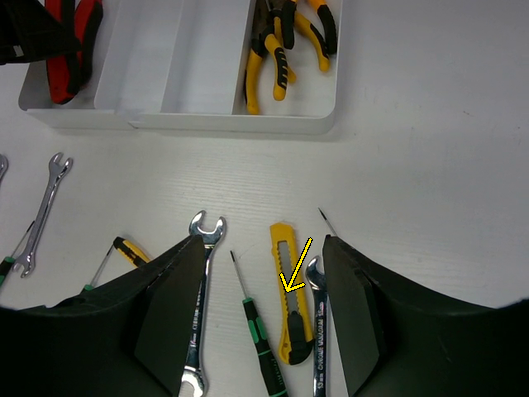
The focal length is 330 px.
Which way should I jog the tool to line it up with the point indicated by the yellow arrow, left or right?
right
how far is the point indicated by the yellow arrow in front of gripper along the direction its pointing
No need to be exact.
53 millimeters.
